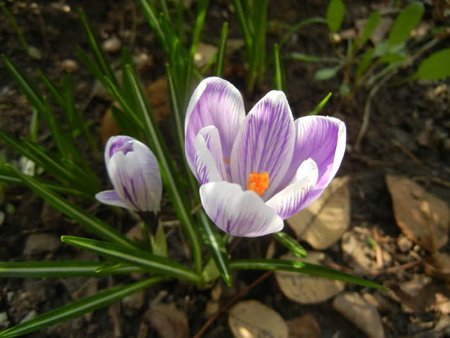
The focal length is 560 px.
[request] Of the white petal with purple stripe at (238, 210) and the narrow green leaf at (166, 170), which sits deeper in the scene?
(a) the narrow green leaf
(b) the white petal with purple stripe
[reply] a
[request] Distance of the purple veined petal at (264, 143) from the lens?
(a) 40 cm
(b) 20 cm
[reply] b
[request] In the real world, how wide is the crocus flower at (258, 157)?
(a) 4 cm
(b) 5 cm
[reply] b
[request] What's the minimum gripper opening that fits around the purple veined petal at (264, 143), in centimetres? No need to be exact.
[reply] 2 cm
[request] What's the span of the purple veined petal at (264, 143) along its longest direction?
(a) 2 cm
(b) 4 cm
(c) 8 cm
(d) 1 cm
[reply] b
